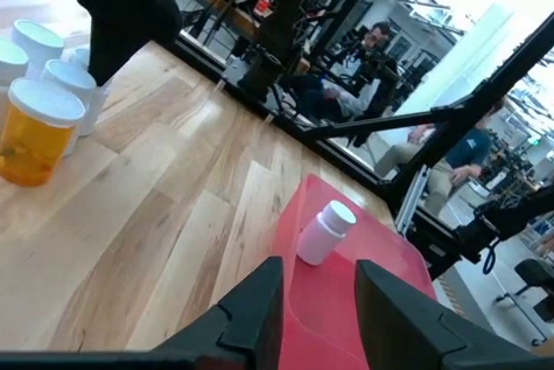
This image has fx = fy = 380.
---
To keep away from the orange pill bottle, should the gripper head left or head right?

right

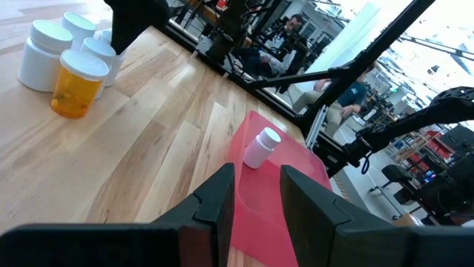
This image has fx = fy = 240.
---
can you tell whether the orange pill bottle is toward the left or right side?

left

